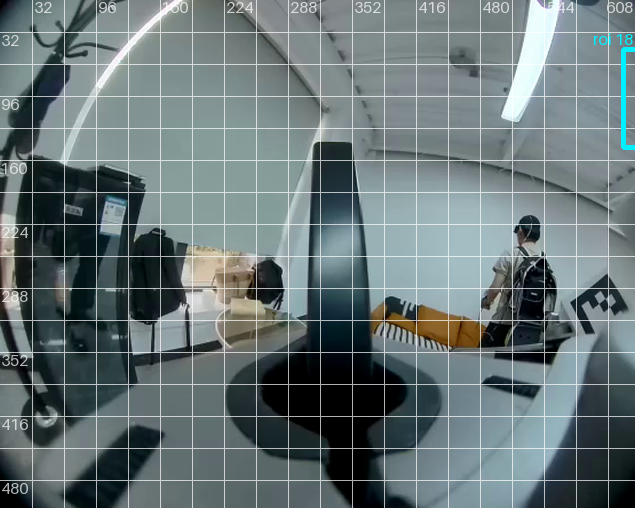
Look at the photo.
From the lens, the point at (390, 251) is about eight feet away.
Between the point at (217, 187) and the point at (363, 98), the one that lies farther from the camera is the point at (363, 98).
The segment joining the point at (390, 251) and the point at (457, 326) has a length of four feet.
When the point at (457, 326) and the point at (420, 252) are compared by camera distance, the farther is the point at (420, 252).
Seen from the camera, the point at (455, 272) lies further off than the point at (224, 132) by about three feet.
